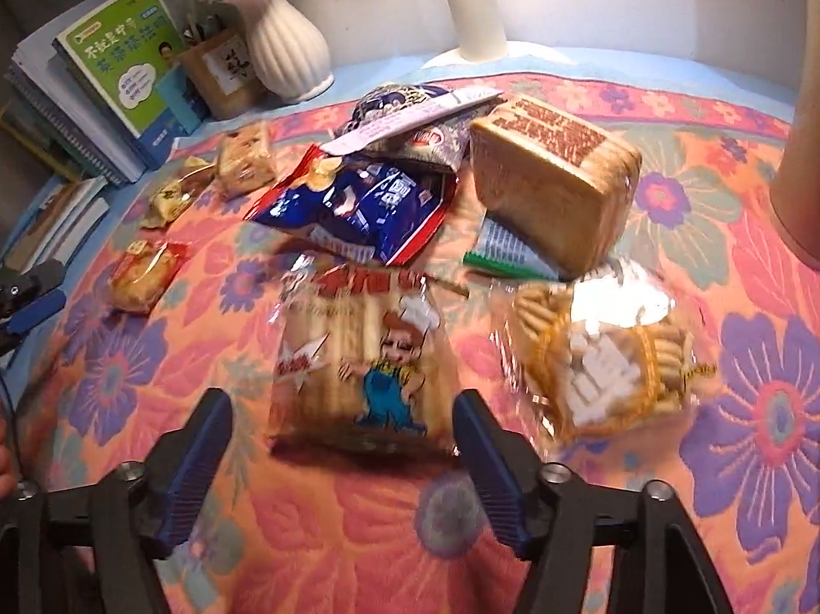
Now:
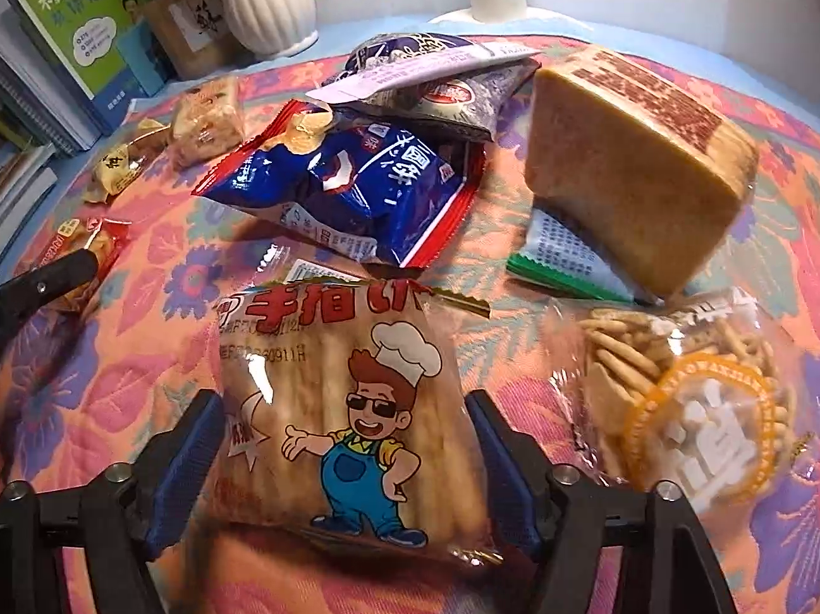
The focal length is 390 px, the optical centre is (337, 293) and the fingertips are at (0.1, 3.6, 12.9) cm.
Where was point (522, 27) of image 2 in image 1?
[495, 68]
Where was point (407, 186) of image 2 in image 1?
[391, 210]
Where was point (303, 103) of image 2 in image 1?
[319, 150]
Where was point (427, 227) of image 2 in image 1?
[408, 237]
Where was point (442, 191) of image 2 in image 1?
[422, 211]
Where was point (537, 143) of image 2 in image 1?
[479, 172]
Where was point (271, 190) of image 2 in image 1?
[299, 216]
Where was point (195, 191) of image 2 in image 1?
[244, 218]
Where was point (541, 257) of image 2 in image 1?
[487, 253]
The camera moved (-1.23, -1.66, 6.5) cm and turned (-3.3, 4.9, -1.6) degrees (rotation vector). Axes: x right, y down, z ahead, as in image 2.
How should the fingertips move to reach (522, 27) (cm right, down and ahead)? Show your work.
In image 1: (495, 68)
Lens distortion: too large to triangulate
Depth ~ 19.6 cm
Right of the camera ~ 12.6 cm
Down from the camera ~ -18.1 cm
Offset = (right, down, depth) - fingertips = (12.6, -18.1, 19.6) - (0.1, 3.6, 12.9) = (12.5, -21.7, 6.7) cm
Between the fingers? no
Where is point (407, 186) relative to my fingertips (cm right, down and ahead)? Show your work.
In image 1: (391, 210)
Lens distortion: small
Corrected for the turn = (391, 210) rotated by (3.3, -4.9, 1.6) degrees = (360, 188)
Parallax in x = 360 - 407 = -47 px
Pixels from centre = 360 - 337 = 23 px
Depth = (focal length * move right - pixels from centre * move ahead) / parallax = (390 * (-1.23) - 23 * 6.5) / (-47) = (-479.7 - 149.5) / (-47) = -629.2 / (-47) = 13.4 cm
Right of the camera ~ 2.5 cm
Down from the camera ~ -3.8 cm
Offset = (right, down, depth) - fingertips = (2.5, -3.8, 13.4) - (0.1, 3.6, 12.9) = (2.4, -7.4, 0.5) cm
Between the fingers? no
